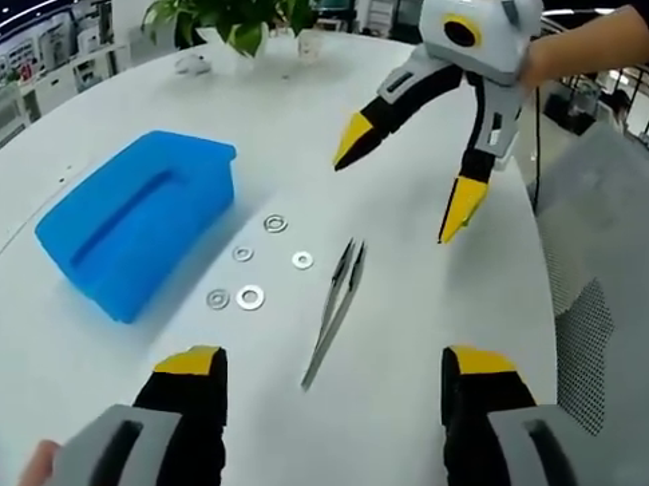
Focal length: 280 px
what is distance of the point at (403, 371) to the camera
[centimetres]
16.1 cm
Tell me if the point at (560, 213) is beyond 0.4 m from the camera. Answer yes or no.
no
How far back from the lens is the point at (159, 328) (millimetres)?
164 mm
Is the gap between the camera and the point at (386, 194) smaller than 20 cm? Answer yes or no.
no
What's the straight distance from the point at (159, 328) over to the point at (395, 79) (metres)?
0.252 m
